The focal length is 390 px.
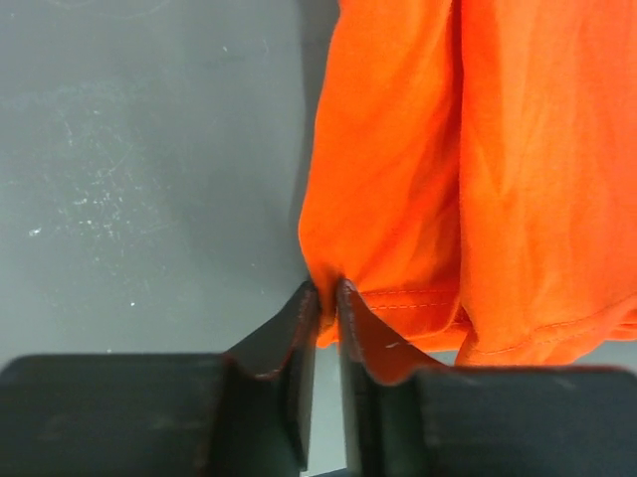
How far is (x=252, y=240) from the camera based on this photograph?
14.0 cm

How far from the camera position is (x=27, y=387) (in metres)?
0.03

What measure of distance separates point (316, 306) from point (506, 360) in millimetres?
66

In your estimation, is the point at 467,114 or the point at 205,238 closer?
the point at 467,114

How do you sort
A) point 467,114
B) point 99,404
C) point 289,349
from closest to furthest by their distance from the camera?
point 99,404 → point 289,349 → point 467,114

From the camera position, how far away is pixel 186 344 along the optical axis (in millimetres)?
151

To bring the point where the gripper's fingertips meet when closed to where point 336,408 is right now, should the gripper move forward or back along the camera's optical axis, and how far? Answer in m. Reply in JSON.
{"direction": "forward", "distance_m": 0.022}

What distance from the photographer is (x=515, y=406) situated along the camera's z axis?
0.102 feet

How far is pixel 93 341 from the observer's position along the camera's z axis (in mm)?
145

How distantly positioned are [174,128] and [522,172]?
111 millimetres

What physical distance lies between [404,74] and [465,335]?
0.10 meters

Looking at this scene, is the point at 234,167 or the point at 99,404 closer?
the point at 99,404

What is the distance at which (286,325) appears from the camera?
0.10m

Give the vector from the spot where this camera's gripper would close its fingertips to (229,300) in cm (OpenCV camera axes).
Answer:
(-3.6, 0.4, -0.3)

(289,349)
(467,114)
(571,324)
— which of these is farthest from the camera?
(571,324)

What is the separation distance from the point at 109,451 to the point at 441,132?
12.1cm

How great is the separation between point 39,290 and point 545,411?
0.520 feet

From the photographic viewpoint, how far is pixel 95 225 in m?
0.13

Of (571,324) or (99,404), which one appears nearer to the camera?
(99,404)

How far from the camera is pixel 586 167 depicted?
13.1 cm

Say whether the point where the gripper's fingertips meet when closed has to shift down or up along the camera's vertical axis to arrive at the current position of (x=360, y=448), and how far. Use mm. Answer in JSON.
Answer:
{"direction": "down", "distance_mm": 18}

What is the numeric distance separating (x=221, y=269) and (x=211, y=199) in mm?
27

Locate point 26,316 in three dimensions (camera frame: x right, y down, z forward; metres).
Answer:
(-0.107, 0.028, 0.139)

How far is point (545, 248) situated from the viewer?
4.99 inches

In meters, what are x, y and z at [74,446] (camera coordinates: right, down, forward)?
(-0.019, 0.016, 0.030)

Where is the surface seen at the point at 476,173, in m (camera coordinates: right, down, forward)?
(0.045, -0.020, 0.115)

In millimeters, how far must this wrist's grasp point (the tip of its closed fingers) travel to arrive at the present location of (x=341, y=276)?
12
